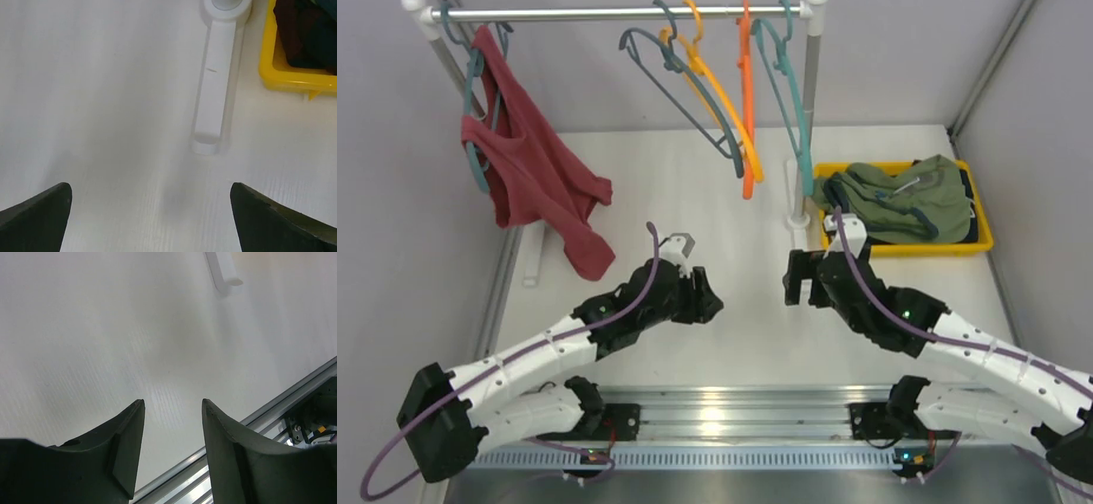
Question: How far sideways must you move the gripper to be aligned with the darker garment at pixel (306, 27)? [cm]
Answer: 14.9 cm to the right, approximately.

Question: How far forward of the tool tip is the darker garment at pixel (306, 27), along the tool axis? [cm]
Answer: Approx. 17.7 cm.

